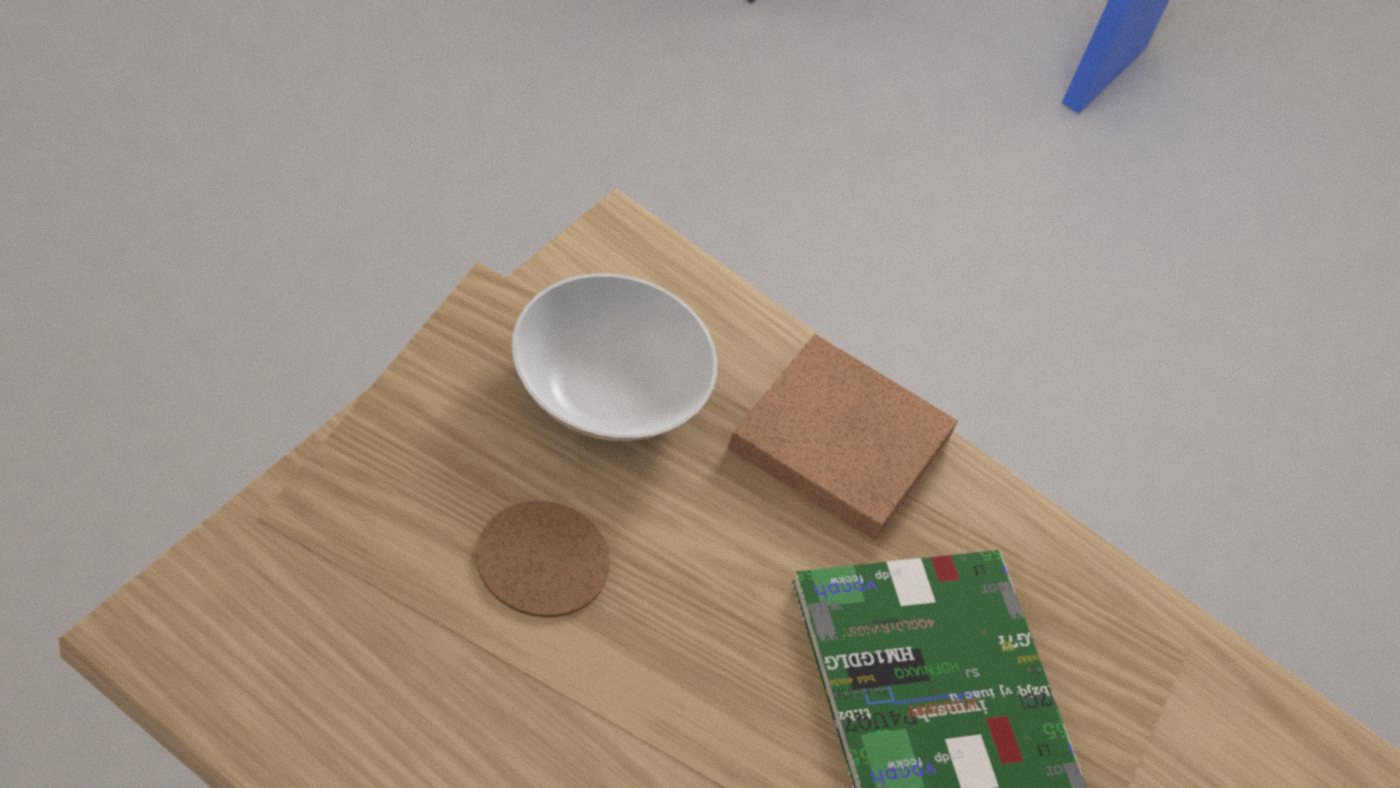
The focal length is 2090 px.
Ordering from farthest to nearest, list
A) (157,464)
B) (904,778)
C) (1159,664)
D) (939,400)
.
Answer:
(939,400)
(157,464)
(1159,664)
(904,778)

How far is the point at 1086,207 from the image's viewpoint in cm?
309.6

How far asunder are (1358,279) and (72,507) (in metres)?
1.862

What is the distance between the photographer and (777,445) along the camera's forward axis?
5.123 ft

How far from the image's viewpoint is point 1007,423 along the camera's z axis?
9.244ft

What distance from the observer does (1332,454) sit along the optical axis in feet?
9.494

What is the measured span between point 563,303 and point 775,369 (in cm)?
17.5

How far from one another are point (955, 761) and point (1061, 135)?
1896 mm

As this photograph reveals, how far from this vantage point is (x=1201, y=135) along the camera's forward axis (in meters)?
3.239

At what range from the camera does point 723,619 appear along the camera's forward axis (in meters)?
1.486

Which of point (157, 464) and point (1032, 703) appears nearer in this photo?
point (1032, 703)

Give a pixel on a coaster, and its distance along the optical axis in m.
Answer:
(543, 559), 1.483 m

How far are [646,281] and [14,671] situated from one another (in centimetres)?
109.9

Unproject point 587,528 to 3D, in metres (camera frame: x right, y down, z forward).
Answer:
(-0.081, 0.097, 1.506)

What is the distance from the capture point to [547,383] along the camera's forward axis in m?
1.572

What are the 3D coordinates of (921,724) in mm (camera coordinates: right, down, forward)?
(153, 229, 1449)

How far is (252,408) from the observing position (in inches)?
102.46

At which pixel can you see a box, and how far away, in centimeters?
(843,436), 157.8 centimeters

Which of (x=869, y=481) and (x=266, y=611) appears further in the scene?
(x=869, y=481)
